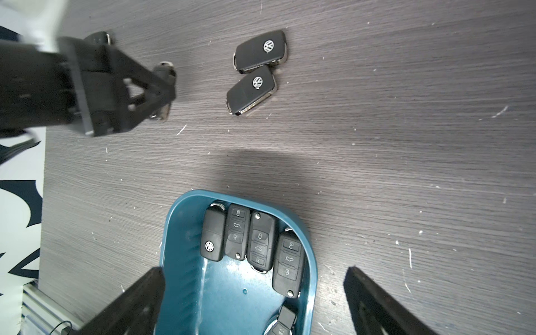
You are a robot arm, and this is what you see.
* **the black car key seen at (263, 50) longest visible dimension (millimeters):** 68
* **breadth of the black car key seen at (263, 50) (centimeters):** 3.5
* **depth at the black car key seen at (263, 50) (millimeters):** 223
